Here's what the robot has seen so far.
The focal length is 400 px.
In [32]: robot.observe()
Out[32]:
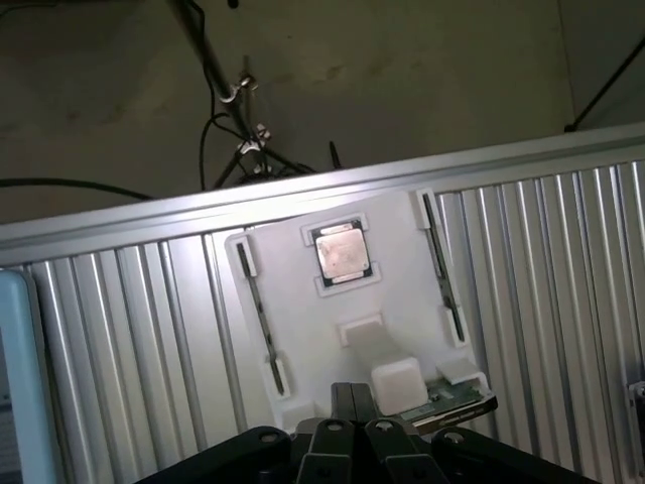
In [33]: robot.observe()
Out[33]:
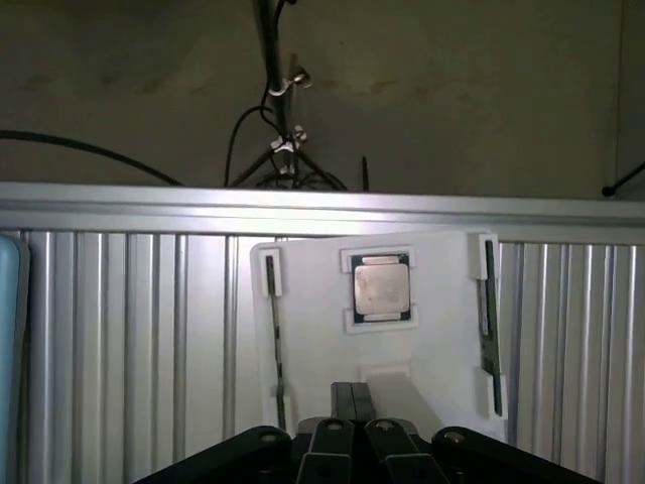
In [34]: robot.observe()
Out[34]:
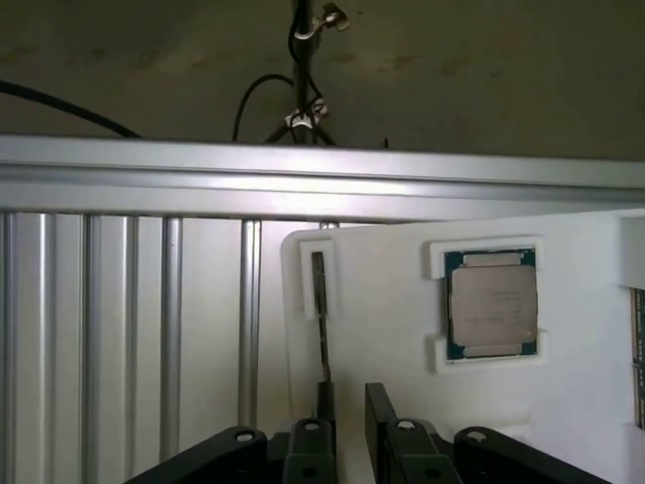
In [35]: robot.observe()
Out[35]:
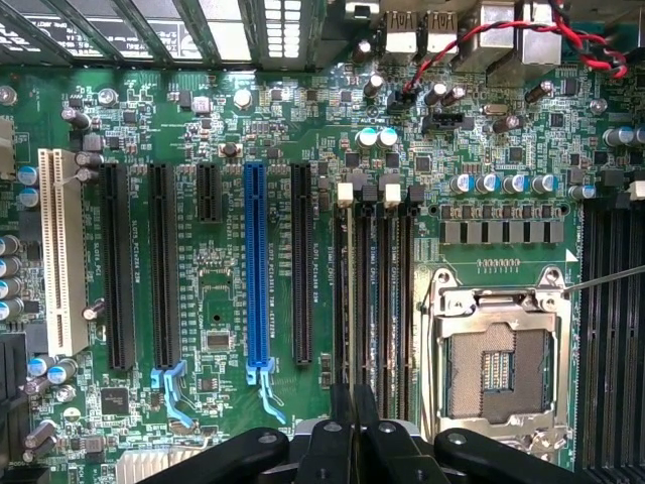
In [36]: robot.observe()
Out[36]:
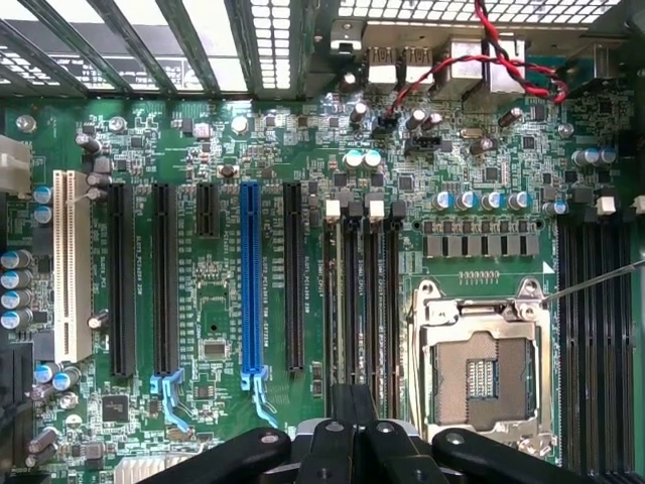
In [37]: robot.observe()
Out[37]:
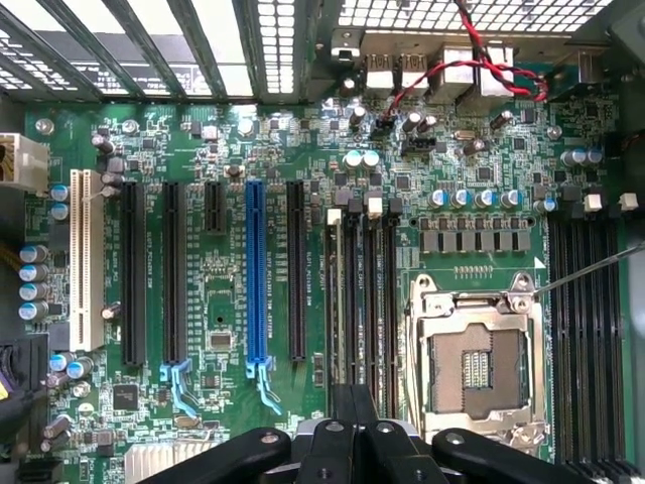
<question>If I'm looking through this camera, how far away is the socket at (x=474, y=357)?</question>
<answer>21.3 cm</answer>
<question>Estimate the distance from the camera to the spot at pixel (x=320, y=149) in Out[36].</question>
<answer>20.1 cm</answer>
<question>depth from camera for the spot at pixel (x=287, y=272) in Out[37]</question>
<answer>20.8 cm</answer>
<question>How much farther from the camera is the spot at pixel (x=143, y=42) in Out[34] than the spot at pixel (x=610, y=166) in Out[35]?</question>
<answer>82.4 cm</answer>
